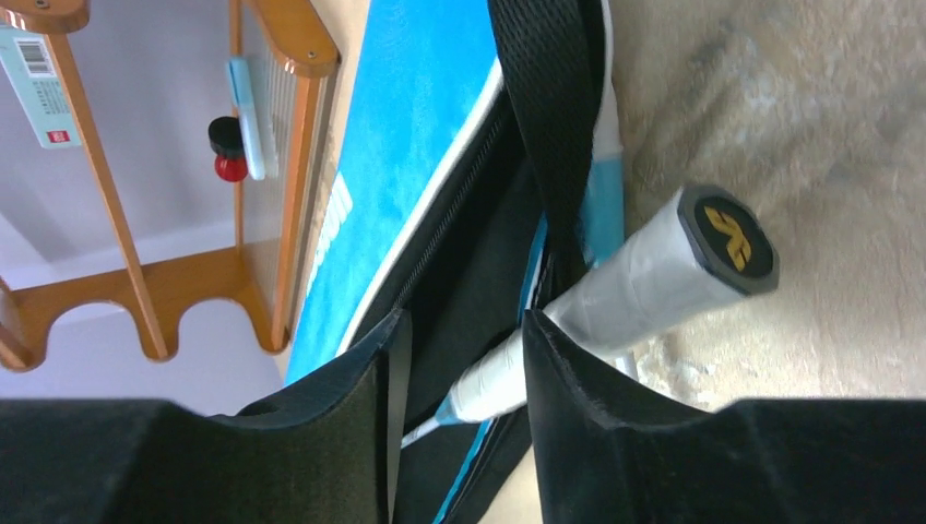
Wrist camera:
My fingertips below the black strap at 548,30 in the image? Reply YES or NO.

YES

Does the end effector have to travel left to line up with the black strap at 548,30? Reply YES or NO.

NO

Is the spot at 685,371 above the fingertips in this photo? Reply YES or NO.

NO

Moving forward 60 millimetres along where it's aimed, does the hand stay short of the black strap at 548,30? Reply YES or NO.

NO

